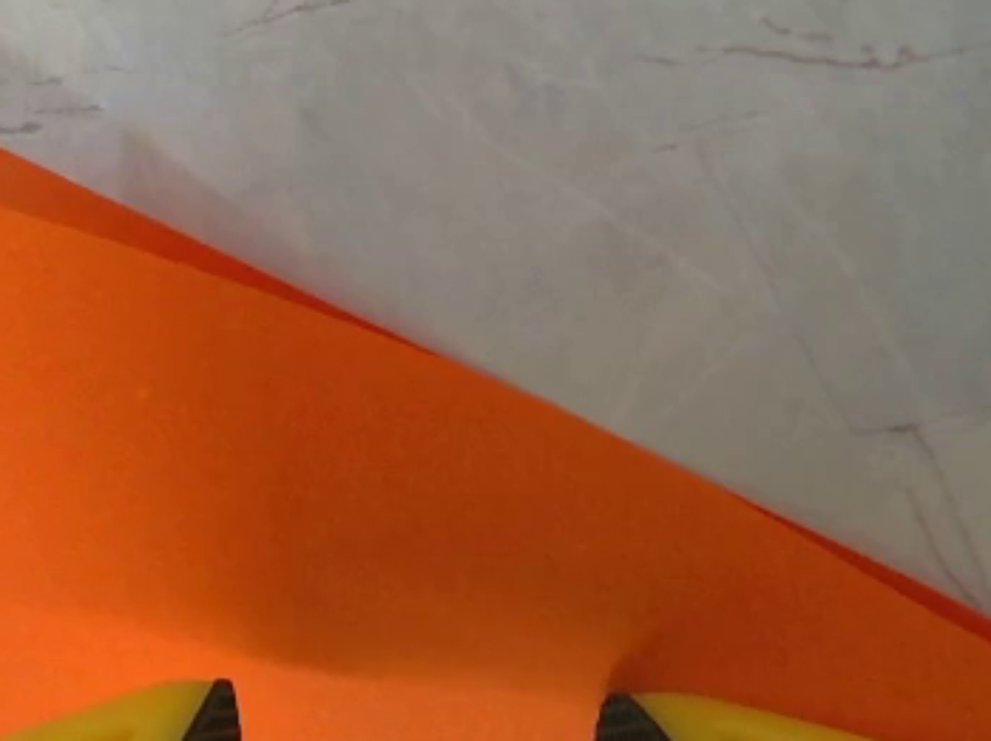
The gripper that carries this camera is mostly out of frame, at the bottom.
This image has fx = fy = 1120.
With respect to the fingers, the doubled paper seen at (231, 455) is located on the left.
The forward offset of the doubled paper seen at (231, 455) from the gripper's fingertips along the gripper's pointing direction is 16 millimetres.
